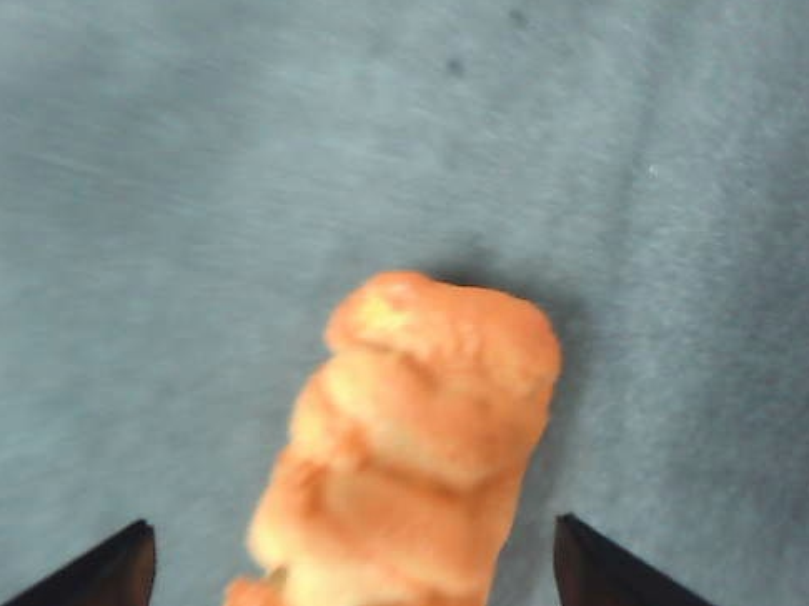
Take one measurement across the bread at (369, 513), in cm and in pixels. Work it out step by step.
True size ≈ 5.5 cm
Endpoints: (270, 479), (498, 559)
Size in pixels = sqrt((498 - 270)^2 + (559 - 479)^2) = 242 px
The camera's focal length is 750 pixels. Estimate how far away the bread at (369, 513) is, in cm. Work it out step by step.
Depth = focal length * true size / size in pixels = 750 * 5.5 / 242 = 17.0 cm
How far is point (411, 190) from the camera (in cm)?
21.3
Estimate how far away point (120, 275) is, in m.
0.230
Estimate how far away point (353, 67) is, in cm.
22.5
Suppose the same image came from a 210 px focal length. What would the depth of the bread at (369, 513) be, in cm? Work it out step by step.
Depth = focal length * true size / size in pixels = 210 * 5.5 / 242 = 4.8 cm
